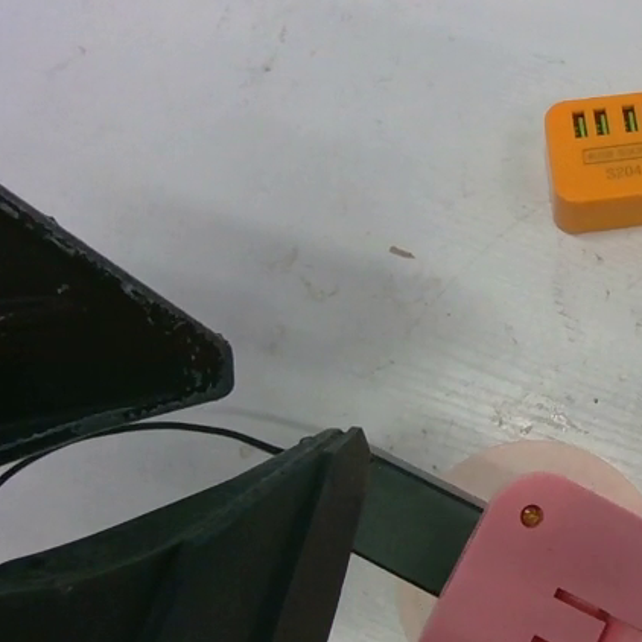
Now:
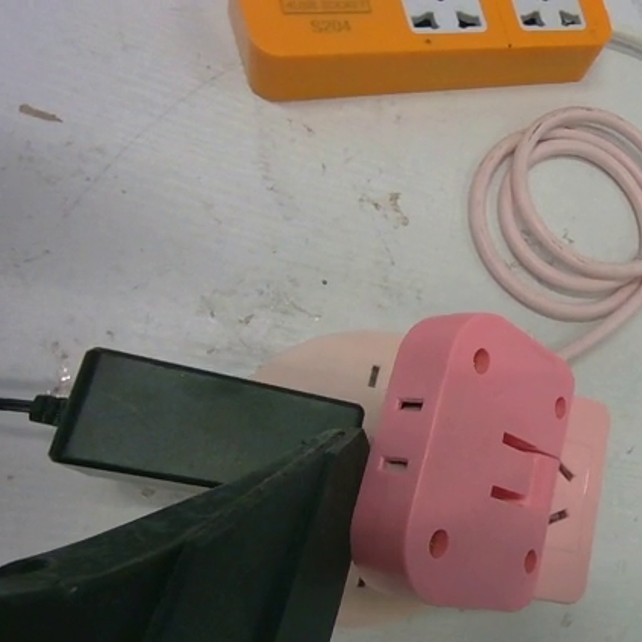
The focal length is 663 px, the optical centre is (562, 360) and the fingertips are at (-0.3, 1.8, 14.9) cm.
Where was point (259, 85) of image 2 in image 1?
[561, 222]
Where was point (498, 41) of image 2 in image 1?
out of view
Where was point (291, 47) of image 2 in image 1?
[587, 193]
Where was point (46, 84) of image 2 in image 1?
[408, 229]
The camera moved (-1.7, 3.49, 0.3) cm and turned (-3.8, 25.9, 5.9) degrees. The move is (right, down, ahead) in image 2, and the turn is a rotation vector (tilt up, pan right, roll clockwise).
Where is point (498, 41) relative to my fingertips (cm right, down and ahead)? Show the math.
Same point in image 1: out of view, so can't triangulate
Depth ≈ 28.0 cm
Right of the camera = (x − centre x) × depth / focal length = (498 − 562) × 28.0 / 663 = -2.7 cm
Down from the camera = (y − centre y) × depth / focal length = (41 − 360) × 28.0 / 663 = -13.5 cm
From the fingertips = (right, down, depth) − fingertips = (-2.7, -13.5, 28.0) − (-0.3, 1.8, 14.9) = (-2.4, -15.3, 13.1) cm
Is that point where the fingertips would close? no
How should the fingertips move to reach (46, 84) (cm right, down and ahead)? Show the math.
Same point in image 1: (408, 229)
Lens distortion: small
Without the rotation = (408, 229) rotated by (3.8, -25.9, -5.9) degrees = (-2, 181)
Shift in y = 181 − 84 = 97 px
Pixels from centre = 181 − 360 = -179 px
Depth = (focal length × move down − pixels from centre × move ahead) / shift = (663 × 3.49 − (-179) × 0.3) / 97 = (2313.87 − (-53.7)) / 97 = 2367.57 / 97 = 24.4 cm
Right of the camera ≈ -19.3 cm
Down from the camera ≈ -10.3 cm
From the fingertips = (right, down, depth) − fingertips = (-19.3, -10.3, 24.4) − (-0.3, 1.8, 14.9) = (-19.0, -12.1, 9.5) cm
Is that point where the fingertips would close? no
